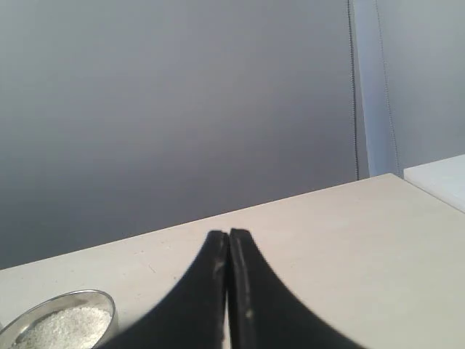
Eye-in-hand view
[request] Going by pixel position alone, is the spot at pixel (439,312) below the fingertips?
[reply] Yes.
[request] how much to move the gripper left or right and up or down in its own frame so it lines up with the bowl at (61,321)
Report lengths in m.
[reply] Left: 0.203 meters, down: 0.264 meters.
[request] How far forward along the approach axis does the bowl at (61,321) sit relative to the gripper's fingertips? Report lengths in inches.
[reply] 9.6 inches.
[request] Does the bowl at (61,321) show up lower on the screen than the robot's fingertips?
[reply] Yes.
